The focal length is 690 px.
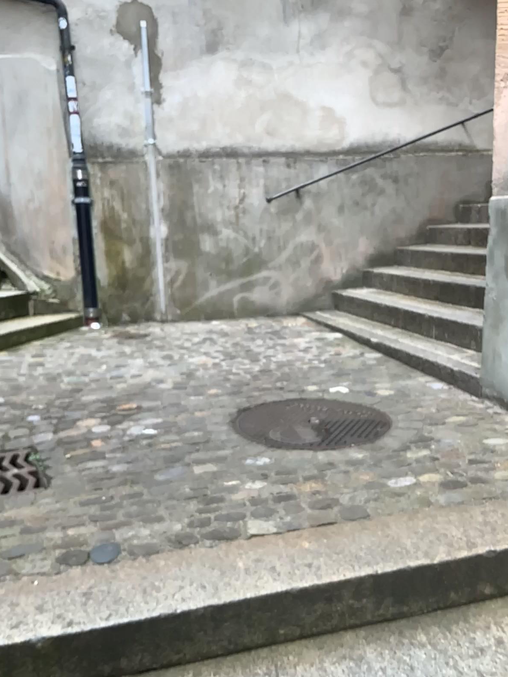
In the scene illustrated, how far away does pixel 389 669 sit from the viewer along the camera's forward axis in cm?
169

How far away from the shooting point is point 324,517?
2.18m

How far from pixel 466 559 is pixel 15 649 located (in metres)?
1.19

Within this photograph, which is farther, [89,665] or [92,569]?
[92,569]

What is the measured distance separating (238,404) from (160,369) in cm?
85

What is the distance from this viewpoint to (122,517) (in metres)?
2.21

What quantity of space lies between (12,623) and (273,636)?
643mm

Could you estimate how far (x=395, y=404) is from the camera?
10.9 ft

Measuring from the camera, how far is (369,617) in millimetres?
1844

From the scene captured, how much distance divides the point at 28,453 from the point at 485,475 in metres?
1.81

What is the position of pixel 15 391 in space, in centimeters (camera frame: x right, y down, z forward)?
(-127, 29, 374)

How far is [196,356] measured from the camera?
14.5ft

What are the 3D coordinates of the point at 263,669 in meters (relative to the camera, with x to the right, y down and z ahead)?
(0.02, 0.81, 1.70)

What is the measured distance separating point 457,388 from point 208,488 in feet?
5.42

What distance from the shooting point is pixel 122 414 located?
333 centimetres

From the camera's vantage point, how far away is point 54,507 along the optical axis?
7.57 feet

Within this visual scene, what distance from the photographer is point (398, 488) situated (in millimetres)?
2379

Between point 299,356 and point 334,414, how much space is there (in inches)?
44.7

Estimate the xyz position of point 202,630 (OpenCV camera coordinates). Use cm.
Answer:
(-13, 73, 172)
